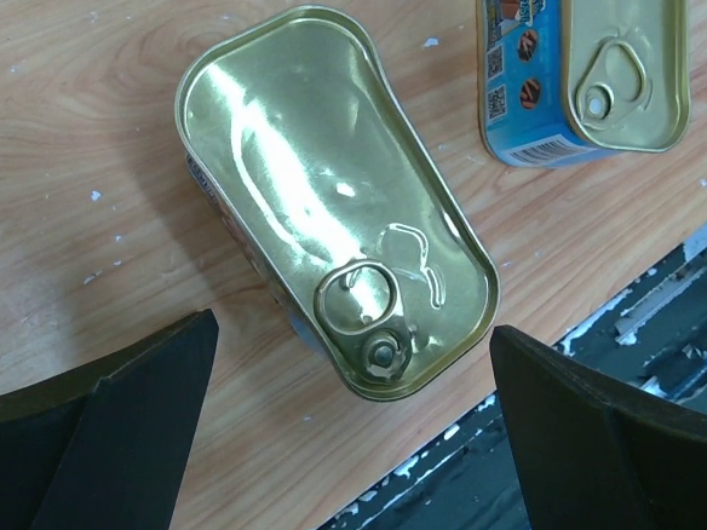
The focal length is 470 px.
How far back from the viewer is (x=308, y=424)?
0.558ft

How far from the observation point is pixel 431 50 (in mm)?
185

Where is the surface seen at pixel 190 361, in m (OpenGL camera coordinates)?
(-0.044, -0.026, -0.128)

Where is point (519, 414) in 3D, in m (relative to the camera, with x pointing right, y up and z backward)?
(0.043, -0.039, -0.121)

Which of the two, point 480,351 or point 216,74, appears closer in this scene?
point 216,74

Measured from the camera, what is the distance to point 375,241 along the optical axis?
0.13 metres

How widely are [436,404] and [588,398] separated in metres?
0.11

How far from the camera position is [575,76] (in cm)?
14.9

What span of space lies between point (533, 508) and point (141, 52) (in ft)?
0.56

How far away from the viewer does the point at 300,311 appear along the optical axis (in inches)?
4.68

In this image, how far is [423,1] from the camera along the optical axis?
7.22 inches

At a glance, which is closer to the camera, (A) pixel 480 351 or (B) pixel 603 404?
(B) pixel 603 404

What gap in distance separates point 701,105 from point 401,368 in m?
0.23

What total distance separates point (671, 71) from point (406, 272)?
125 mm

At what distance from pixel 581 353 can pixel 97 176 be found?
0.680ft

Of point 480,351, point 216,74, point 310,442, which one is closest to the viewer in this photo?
point 216,74

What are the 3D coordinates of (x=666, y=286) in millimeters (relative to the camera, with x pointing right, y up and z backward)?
(155, -11, -232)

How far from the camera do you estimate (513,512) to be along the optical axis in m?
0.20

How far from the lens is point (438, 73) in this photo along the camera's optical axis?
0.19 meters

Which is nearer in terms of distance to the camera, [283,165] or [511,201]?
[283,165]

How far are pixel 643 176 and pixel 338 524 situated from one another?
208mm

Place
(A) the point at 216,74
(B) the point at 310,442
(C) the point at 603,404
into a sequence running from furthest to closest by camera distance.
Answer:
(B) the point at 310,442 → (A) the point at 216,74 → (C) the point at 603,404

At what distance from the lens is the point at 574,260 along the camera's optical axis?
0.21m
